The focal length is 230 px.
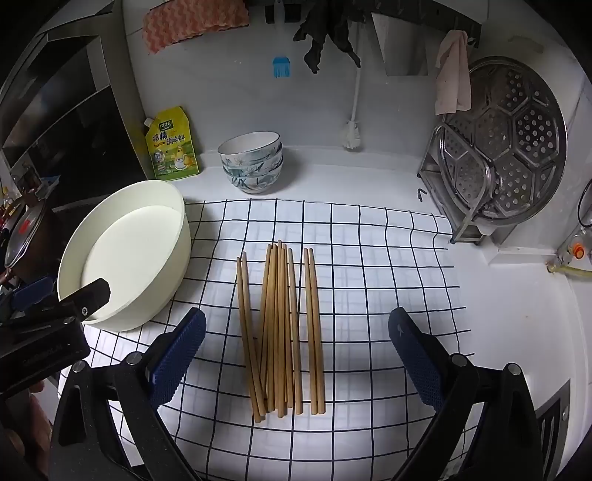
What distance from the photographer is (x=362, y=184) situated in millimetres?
456

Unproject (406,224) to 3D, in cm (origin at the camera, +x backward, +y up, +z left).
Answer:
(-34.8, 4.6, -18.1)

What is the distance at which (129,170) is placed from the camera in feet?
1.356

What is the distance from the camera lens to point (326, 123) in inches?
16.67

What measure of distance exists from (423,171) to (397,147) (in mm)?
88

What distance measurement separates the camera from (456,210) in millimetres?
377

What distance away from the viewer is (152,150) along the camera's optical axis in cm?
42.8

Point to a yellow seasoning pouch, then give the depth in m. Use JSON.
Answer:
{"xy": [172, 148], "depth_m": 0.435}

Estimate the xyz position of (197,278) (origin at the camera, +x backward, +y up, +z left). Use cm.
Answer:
(-32.2, -3.9, 15.2)

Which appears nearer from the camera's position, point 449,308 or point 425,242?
point 449,308

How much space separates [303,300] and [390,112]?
0.413m

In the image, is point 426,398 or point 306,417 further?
point 306,417

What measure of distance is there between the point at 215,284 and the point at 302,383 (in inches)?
7.25

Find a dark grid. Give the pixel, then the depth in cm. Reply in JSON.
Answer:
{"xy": [370, 296], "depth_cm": 30.6}

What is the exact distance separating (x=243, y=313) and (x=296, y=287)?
0.082 meters

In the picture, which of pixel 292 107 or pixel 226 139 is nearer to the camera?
pixel 292 107

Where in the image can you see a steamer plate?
[507, 148]

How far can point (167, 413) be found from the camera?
20.1cm

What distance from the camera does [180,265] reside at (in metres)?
0.291

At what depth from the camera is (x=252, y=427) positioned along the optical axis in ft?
0.671
